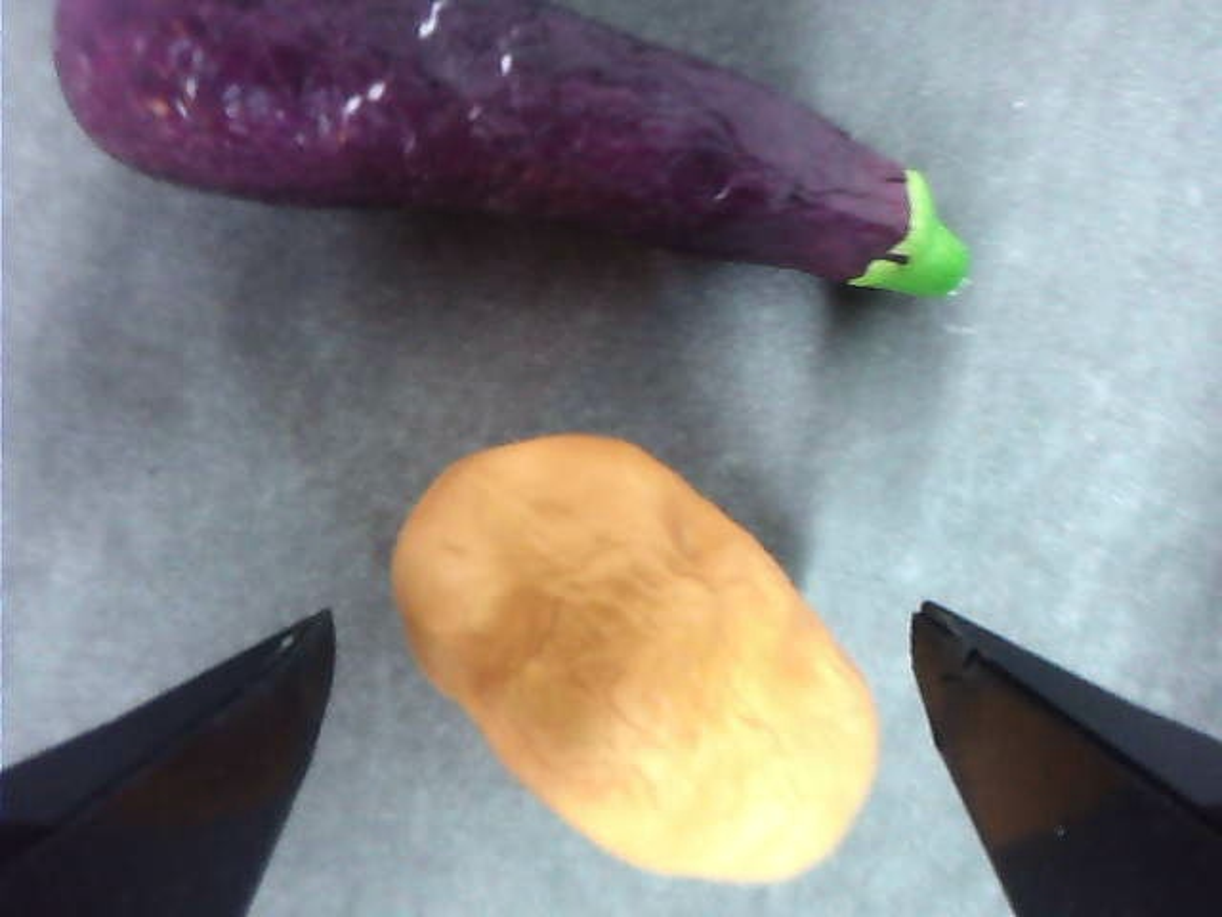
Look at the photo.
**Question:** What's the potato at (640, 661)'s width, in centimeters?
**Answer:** Around 5.4 centimeters

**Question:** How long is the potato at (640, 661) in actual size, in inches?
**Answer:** Around 3.6 inches

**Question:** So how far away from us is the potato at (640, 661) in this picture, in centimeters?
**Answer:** Around 13.1 centimeters

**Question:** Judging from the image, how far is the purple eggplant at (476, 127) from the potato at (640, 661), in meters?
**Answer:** Around 0.087 meters

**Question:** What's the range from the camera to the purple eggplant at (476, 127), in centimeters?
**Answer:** Around 13.6 centimeters

